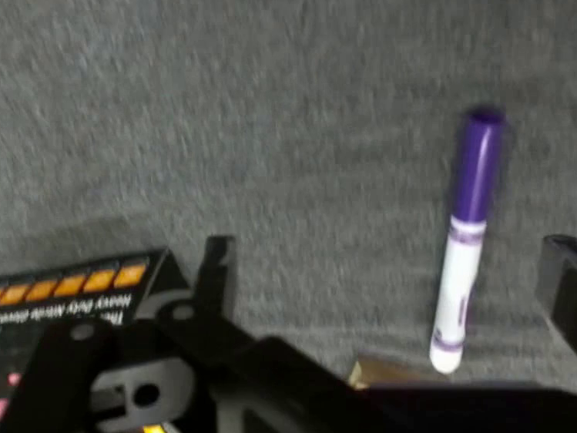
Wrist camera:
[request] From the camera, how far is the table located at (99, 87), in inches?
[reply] 9.6 inches
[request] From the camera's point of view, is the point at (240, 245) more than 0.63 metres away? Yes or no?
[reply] no
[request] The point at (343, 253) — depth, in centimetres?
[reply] 28.0 centimetres
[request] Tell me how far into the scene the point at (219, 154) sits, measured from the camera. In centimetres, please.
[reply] 25.6 centimetres
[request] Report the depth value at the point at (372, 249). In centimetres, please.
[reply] 27.7 centimetres
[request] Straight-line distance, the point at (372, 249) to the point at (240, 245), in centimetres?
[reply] 6.6 centimetres
